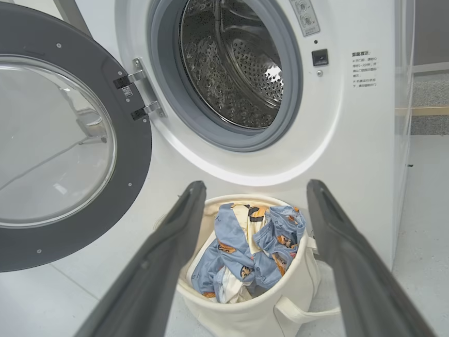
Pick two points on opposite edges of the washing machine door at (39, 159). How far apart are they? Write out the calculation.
Physical span ≈ 46.8 cm
Endpoints: (39, 12), (39, 265)
Apparent span = 265 - 12 = 253 px
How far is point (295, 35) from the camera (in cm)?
37.4
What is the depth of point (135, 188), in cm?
59.7
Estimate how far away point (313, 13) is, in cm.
34.5
